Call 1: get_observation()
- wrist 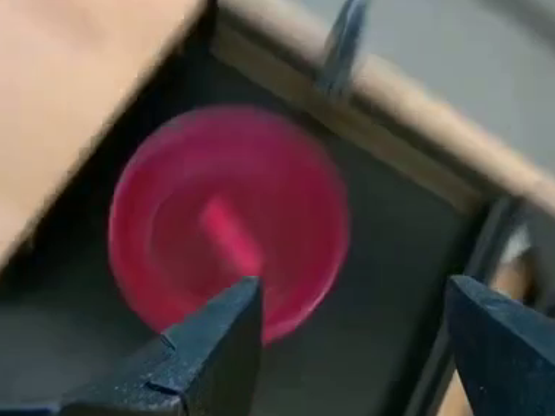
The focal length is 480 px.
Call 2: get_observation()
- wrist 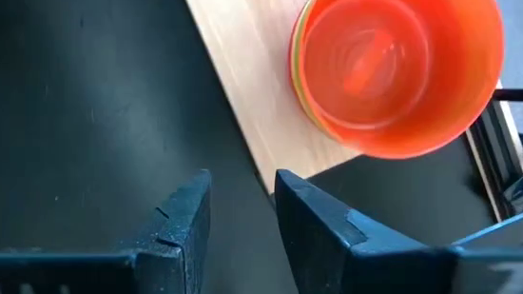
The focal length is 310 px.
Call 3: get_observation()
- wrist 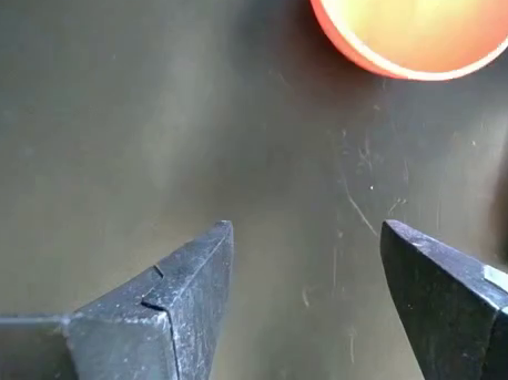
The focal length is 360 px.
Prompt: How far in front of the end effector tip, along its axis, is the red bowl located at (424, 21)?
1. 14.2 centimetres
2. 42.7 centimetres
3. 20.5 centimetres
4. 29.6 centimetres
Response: 3. 20.5 centimetres

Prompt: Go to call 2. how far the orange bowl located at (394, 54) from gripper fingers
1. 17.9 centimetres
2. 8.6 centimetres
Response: 1. 17.9 centimetres

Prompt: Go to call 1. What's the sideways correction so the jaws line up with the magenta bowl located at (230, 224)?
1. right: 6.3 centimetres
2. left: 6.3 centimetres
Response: 2. left: 6.3 centimetres

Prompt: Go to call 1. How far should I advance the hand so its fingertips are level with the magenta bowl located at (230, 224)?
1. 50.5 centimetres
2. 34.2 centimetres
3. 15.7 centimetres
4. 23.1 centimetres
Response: 3. 15.7 centimetres

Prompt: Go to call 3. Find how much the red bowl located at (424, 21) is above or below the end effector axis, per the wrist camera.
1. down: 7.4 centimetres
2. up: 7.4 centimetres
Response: 2. up: 7.4 centimetres

